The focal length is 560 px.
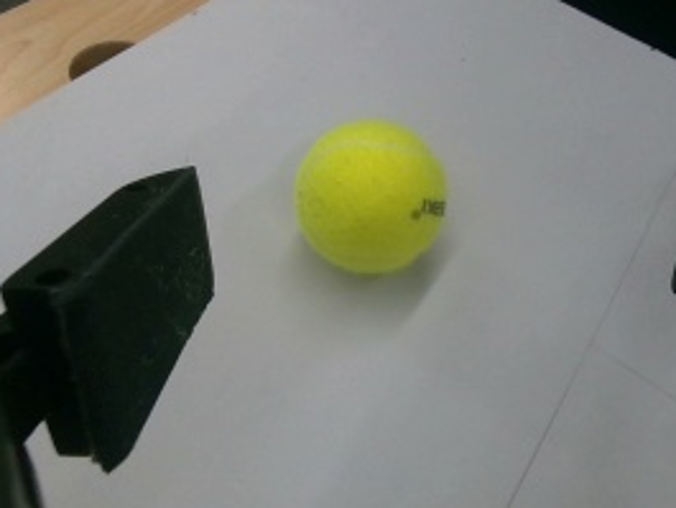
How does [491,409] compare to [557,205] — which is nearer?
[491,409]

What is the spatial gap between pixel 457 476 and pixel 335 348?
0.072 metres

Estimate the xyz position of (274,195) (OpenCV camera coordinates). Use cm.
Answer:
(-3.1, -3.0, 28.4)

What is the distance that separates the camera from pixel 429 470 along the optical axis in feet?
0.708

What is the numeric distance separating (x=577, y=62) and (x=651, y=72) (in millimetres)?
56

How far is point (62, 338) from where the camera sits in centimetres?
6.8

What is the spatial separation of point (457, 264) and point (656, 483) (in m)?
0.128

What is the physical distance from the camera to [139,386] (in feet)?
0.262

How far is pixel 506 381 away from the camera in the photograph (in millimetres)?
236

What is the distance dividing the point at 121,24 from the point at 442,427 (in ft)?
1.078

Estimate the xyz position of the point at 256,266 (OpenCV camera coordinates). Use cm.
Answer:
(-3.6, 0.6, 26.1)

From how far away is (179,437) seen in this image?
0.720ft

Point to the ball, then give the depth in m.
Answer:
(371, 195), 0.214 m

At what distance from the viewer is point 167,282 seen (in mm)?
87

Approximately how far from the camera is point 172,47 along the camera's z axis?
339mm

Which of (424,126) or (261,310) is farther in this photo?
(424,126)

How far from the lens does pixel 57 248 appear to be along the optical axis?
77mm

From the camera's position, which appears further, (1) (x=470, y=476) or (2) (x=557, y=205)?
(2) (x=557, y=205)
